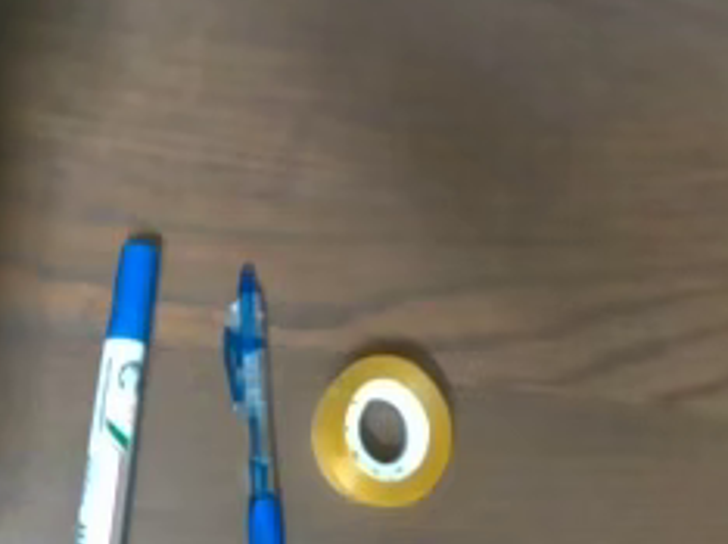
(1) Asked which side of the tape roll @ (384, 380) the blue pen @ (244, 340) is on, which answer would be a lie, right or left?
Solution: right
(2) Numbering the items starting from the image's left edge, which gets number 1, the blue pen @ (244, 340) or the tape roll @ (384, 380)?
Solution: the blue pen
